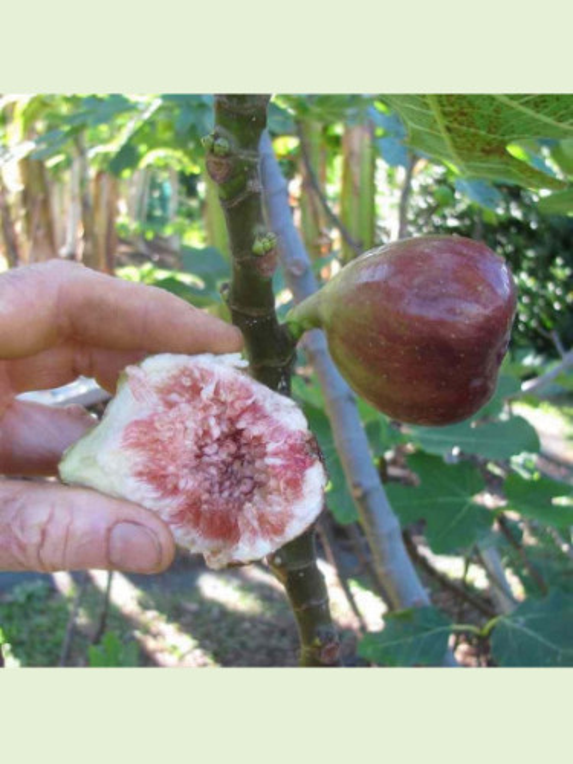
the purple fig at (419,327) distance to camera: 35.0 cm
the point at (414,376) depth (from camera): 35.4 cm
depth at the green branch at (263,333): 37.4 cm
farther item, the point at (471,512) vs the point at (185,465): The point at (471,512)
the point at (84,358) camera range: 48.5 cm
